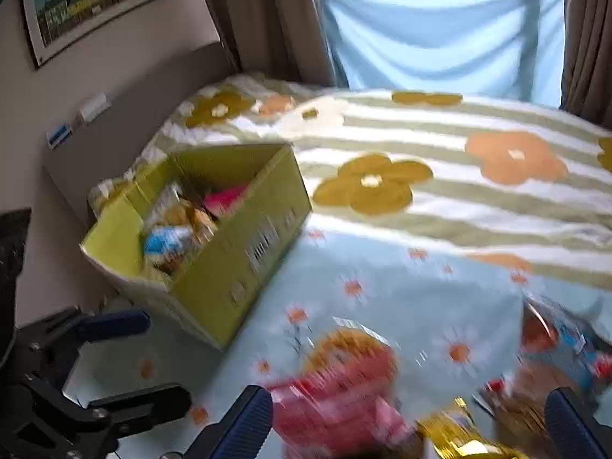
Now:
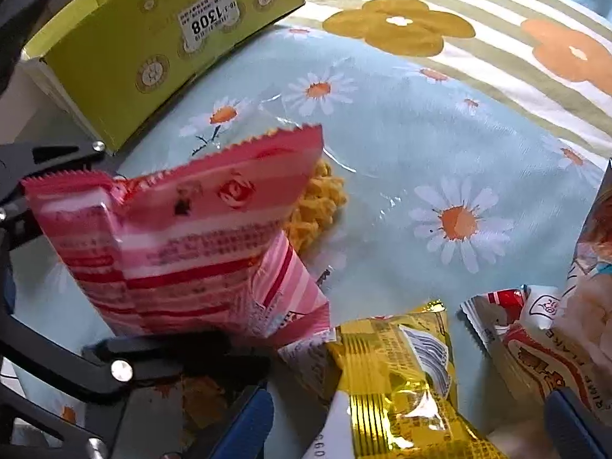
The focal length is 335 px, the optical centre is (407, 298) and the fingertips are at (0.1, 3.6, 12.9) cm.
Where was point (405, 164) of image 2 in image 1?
[421, 327]
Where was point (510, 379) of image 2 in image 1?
[509, 425]
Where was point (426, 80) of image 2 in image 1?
[416, 262]
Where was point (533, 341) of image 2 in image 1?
[509, 402]
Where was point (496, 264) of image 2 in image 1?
[485, 368]
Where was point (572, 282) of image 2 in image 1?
[517, 368]
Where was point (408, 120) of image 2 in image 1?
[414, 297]
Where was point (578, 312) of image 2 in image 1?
[521, 382]
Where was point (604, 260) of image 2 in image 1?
[528, 354]
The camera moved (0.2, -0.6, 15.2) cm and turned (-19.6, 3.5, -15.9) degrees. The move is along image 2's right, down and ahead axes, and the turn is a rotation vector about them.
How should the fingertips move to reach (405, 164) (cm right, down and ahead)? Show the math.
In image 1: (421, 327)
Lens distortion: too large to triangulate
Depth by eye ≈ 19.2 cm
Right of the camera ≈ -0.1 cm
Down from the camera ≈ -8.2 cm
From the fingertips = (right, down, depth) − fingertips = (-0.1, -8.2, 19.2) − (0.1, 3.6, 12.9) = (-0.2, -11.8, 6.3) cm
Between the fingers? no
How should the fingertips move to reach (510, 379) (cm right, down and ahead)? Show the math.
In image 1: (509, 425)
Lens distortion: too large to triangulate
Depth by eye ≈ 16.1 cm
Right of the camera ≈ 5.3 cm
Down from the camera ≈ 4.1 cm
From the fingertips = (right, down, depth) − fingertips = (5.3, 4.1, 16.1) − (0.1, 3.6, 12.9) = (5.2, 0.5, 3.2) cm
Between the fingers? no
